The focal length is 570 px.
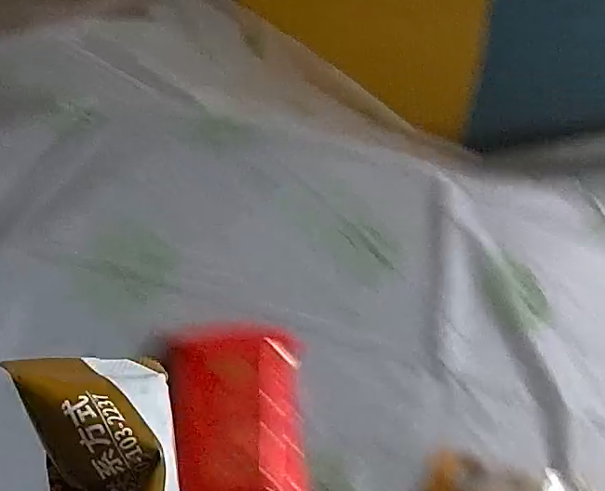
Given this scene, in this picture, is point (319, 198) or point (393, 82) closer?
point (319, 198)

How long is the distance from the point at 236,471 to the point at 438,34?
786mm

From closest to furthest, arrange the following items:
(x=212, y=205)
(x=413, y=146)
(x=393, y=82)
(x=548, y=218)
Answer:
(x=212, y=205) → (x=548, y=218) → (x=413, y=146) → (x=393, y=82)

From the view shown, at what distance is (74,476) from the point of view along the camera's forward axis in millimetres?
98

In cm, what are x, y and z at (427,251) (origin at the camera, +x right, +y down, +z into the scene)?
(7.1, 0.0, 32.1)

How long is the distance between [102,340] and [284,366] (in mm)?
79

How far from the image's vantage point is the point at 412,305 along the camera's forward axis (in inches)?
11.27

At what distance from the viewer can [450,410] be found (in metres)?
0.240

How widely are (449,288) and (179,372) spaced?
0.158 metres

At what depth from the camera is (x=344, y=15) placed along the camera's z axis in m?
0.837

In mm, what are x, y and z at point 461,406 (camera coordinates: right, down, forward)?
(73, 66, 244)

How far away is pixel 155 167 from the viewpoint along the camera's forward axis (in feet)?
1.125

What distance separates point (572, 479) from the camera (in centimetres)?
22.6

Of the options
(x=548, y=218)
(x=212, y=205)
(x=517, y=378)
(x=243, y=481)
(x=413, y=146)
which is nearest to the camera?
(x=243, y=481)

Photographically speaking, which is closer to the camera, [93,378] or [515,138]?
[93,378]

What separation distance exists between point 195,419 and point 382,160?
24.6cm

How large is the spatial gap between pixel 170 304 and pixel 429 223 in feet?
0.548

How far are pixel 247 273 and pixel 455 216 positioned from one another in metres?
0.148

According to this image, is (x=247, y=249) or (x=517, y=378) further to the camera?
(x=247, y=249)

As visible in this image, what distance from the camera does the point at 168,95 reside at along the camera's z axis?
22.11 inches

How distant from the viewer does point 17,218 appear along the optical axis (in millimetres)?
290

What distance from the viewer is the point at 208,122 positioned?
394 millimetres

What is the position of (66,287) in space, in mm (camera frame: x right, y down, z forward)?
(-110, 18, 254)
